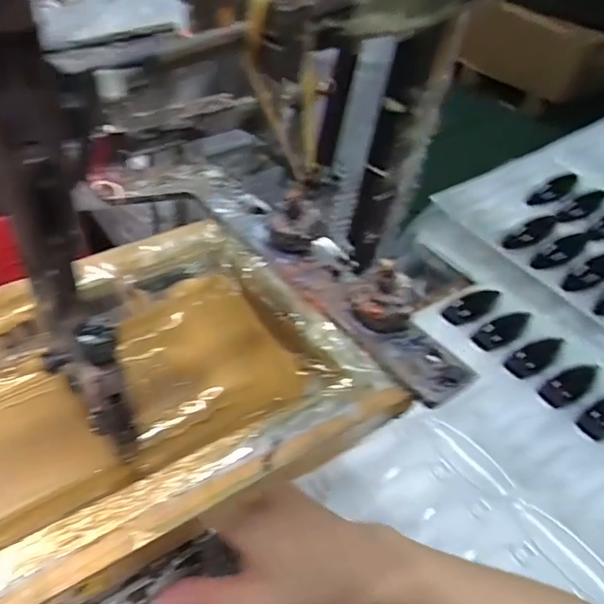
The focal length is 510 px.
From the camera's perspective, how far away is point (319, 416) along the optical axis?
0.222 m

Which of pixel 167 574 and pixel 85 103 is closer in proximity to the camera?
pixel 85 103

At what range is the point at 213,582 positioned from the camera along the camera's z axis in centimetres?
24.5

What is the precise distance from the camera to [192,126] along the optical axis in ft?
1.188

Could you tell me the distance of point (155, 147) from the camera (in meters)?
0.354

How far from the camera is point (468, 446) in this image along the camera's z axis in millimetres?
576

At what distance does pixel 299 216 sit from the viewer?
292mm

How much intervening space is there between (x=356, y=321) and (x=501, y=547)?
0.361 m

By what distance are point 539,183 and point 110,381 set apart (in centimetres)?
87.2

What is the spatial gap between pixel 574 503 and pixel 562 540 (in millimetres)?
46

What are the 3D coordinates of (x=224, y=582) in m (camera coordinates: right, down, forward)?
(-0.040, 0.145, 0.246)

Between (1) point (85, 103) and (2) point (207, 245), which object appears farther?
(2) point (207, 245)

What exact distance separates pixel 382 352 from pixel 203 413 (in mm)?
91

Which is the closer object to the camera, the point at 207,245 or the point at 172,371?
the point at 172,371

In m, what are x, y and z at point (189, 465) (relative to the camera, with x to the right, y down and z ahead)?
(-0.045, 0.065, 0.193)

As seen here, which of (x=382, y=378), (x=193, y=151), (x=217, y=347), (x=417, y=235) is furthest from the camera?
(x=417, y=235)

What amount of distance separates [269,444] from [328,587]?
110 millimetres

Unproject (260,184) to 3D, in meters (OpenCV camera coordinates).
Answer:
(-0.041, -0.106, 0.491)

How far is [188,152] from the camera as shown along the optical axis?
42.9 cm

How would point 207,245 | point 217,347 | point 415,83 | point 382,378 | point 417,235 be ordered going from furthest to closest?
point 417,235, point 415,83, point 207,245, point 217,347, point 382,378

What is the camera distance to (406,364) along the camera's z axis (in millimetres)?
246

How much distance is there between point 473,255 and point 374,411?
0.647 metres

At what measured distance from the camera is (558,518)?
52.9 cm
